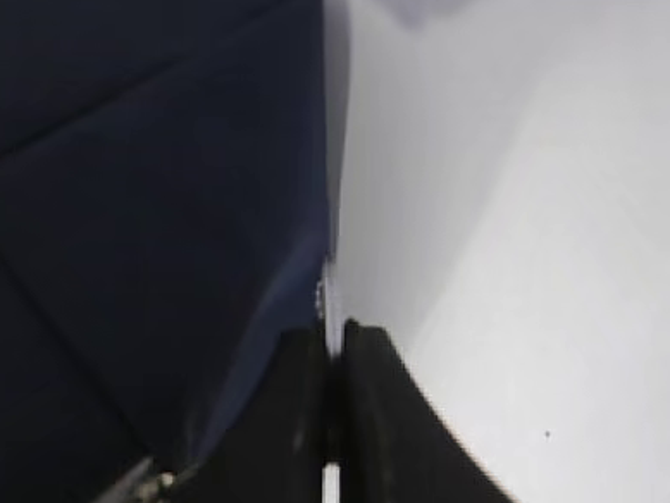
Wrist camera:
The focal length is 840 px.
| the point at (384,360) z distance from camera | 10 cm |
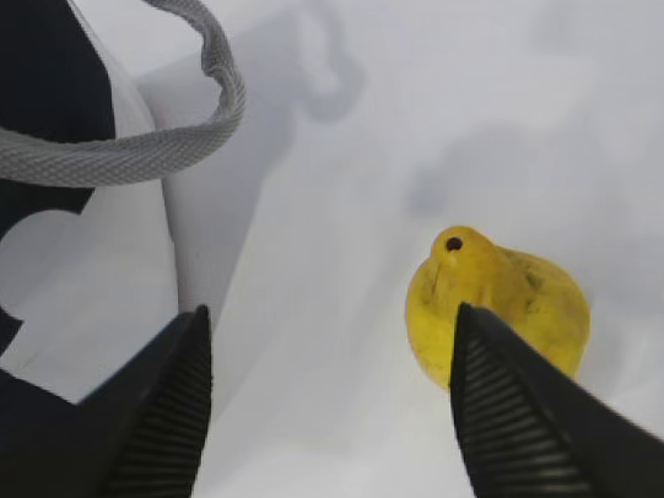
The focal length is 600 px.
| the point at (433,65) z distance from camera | 34 cm |
